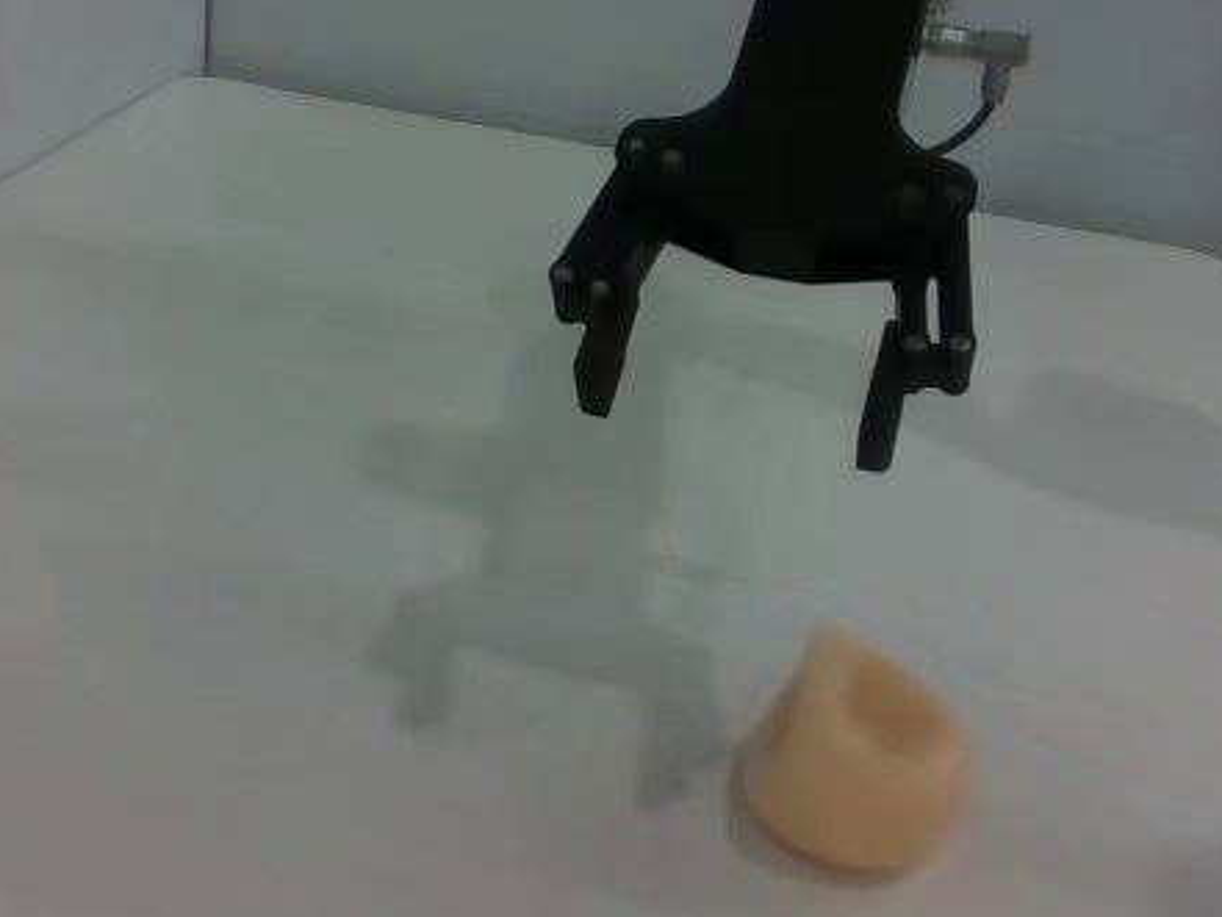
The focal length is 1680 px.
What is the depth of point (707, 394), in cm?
68.3
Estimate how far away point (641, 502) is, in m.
0.596
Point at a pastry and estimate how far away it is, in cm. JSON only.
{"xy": [857, 754], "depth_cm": 41.6}
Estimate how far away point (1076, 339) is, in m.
0.790
